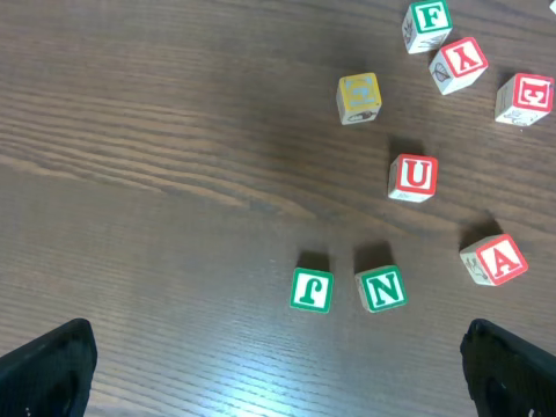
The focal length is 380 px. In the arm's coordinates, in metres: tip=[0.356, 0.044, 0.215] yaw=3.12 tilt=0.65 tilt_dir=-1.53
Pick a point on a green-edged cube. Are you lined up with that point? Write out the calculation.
Green-edged cube: pixel (312, 291)
Where the gripper would land, going straight down: (286, 300)
Error right in the picture: about 0.020 m
Error up in the picture: about 0.008 m
Picture right, in the arm's axes = (cos(yaw), sin(yaw)) = (cos(3.12), sin(3.12)) = (-1.000, 0.022)
Picture up, in the arm's axes = (-sin(yaw), cos(yaw)) = (-0.022, -1.000)
Move = error right * picture right + error up * picture up = 0.020 * (-1.000, 0.022) + 0.008 * (-0.022, -1.000) = (-0.020, -0.008) m
New position = tip + move = (0.356, 0.044) + (-0.020, -0.008) = (0.336, 0.036) m
Length of the move = sqrt((-0.020)^2 + (-0.008)^2) = 0.022 m
Lined up (within 0.02 m)? 0.022 >= 0.02, so no
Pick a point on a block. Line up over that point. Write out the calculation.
Block: pixel (459, 65)
Where the gripper would land, going straight down: (286, 300)
Error right in the picture: about 0.144 m
Error up in the picture: about 0.192 m
Picture right, in the arm's axes = (cos(yaw), sin(yaw)) = (cos(3.12), sin(3.12)) = (-1.000, 0.022)
Picture up, in the arm's axes = (-sin(yaw), cos(yaw)) = (-0.022, -1.000)
Move = error right * picture right + error up * picture up = 0.144 * (-1.000, 0.022) + 0.192 * (-0.022, -1.000) = (-0.148, -0.189) m
New position = tip + move = (0.356, 0.044) + (-0.148, -0.189) = (0.208, -0.145) m
Length of the move = sqrt((-0.148)^2 + (-0.189)^2) = 0.240 m
Lined up before the move (within 0.02 m)? 0.240 >= 0.02, so no
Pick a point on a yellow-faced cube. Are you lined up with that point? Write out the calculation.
Yellow-faced cube: pixel (358, 92)
Where the gripper would land, going straight down: (286, 300)
Error right in the picture: about 0.060 m
Error up in the picture: about 0.170 m
Picture right, in the arm's axes = (cos(yaw), sin(yaw)) = (cos(3.12), sin(3.12)) = (-1.000, 0.022)
Picture up, in the arm's axes = (-sin(yaw), cos(yaw)) = (-0.022, -1.000)
Move = error right * picture right + error up * picture up = 0.060 * (-1.000, 0.022) + 0.170 * (-0.022, -1.000) = (-0.064, -0.169) m
New position = tip + move = (0.356, 0.044) + (-0.064, -0.169) = (0.292, -0.125) m
Length of the move = sqrt((-0.064)^2 + (-0.169)^2) = 0.181 m
Lined up (within 0.02 m)? 0.181 >= 0.02, so no
